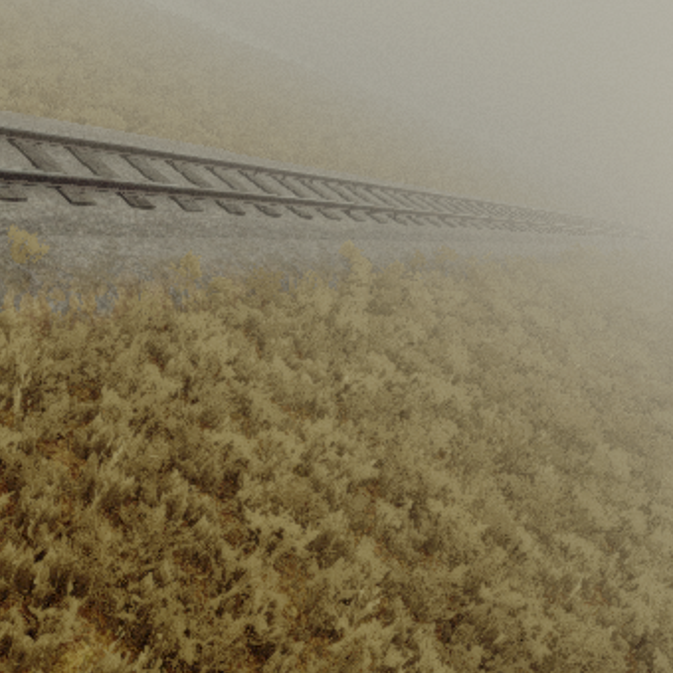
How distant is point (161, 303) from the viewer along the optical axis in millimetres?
8239

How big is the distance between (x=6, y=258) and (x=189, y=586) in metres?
4.18

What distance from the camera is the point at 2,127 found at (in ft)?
29.0

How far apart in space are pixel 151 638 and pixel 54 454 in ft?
6.44

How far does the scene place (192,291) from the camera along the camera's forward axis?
875 centimetres

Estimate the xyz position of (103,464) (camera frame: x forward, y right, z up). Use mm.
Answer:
(5609, -2051, -1087)

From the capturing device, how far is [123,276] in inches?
311

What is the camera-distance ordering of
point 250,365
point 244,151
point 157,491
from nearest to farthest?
1. point 157,491
2. point 250,365
3. point 244,151

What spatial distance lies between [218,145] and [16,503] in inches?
488

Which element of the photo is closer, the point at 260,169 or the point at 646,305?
the point at 260,169

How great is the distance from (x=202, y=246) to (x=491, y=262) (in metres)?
10.0

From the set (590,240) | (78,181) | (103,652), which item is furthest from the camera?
(590,240)

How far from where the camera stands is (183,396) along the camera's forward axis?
7.34 m

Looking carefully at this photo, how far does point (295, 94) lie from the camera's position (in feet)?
104

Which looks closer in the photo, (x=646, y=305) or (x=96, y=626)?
(x=96, y=626)

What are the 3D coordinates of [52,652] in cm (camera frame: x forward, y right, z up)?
(435, -188, -203)

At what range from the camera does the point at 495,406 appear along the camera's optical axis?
412 inches

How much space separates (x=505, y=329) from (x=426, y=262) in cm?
229

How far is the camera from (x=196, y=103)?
1891 centimetres

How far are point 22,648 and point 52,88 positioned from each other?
12059 millimetres

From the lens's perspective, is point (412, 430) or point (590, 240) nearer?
point (412, 430)

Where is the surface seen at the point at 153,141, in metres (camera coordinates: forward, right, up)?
(13.12, -4.02, 4.30)
